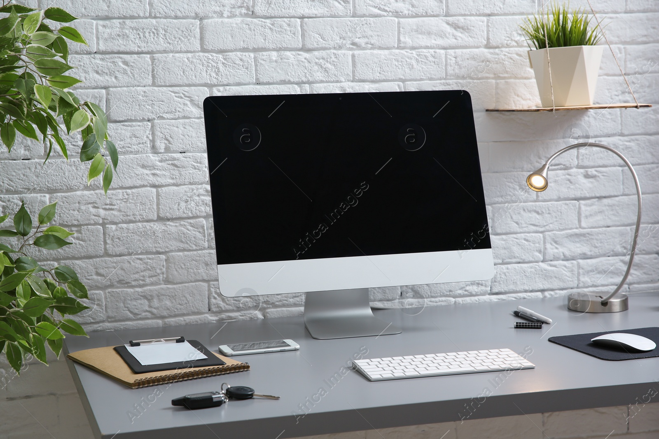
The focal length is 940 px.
Prompt: The monitor stand is bigger or the computer keyboard is bigger?
Response: The computer keyboard

Prompt: Give me the width of the desk lamp, please.
Response: 19 cm

Prompt: Tell me the actual length of the desk lamp.
Response: 34 cm

